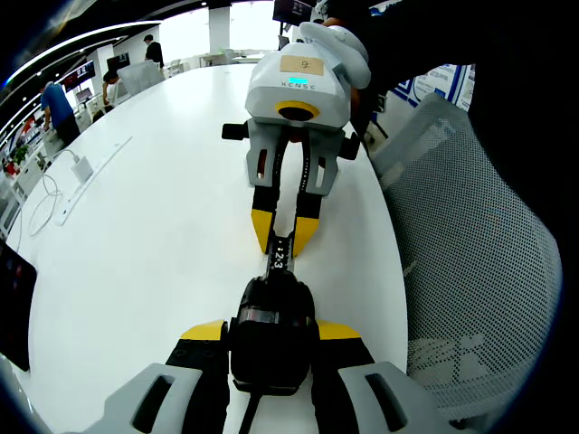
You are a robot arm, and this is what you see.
The distance between the lens and the tape measure at <270, 313> is 8.6 centimeters.
As far as I can tell, the point at <180, 202> is 24.0 centimeters from the camera.
The distance from the camera to the point at <181, 289> comes out to 17.3 centimeters.
Of the point at <137, 233> and the point at <394, 356>, the one with the larger depth is the point at <137, 233>.
Measured from the camera, the point at <308, 152> is 16.6 centimeters away.
